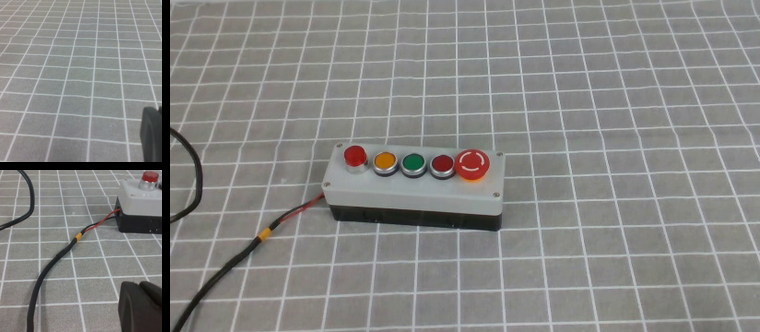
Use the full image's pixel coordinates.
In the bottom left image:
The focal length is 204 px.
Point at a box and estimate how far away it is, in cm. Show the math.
Position in the image: (140, 202)
Edge pixels: (140, 178), (140, 233)
Apparent size = 233 - 178 = 55 px
Real size: about 8.8 cm
Distance = focal length * real size / apparent size = 204 * 8.8 / 55 = 32.6 cm
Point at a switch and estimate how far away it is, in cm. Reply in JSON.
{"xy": [149, 176], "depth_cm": 31.5}
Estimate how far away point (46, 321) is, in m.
0.231
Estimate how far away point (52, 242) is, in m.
0.335
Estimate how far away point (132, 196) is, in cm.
31.5
